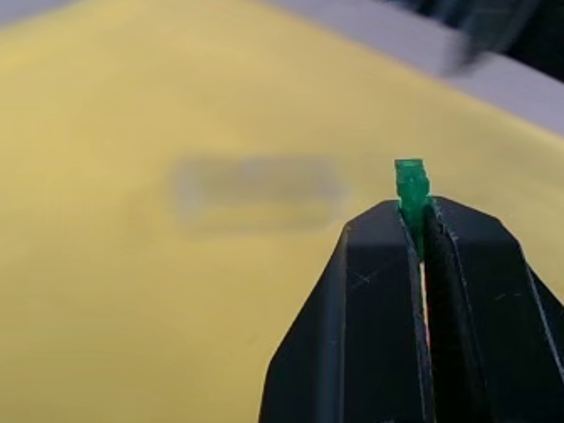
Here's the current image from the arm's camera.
### Along the viewing direction, how far away is the green fuse at (410, 185)?
0.099 m

### From where the camera is, is the surface at (368, 222) the more distant one compared to the surface at (521, 366)?
yep

### In this picture, how far from the camera is the surface at (380, 358)?
0.062 m

### What's the camera's distance to the surface at (378, 272)?
0.072 m

### please estimate depth for the surface at (497, 287)
0.069 m

### Give me the range from the camera to the surface at (559, 390).
0.060 m

### distance the green fuse at (410, 185) and the surface at (378, 272)
0.030 m

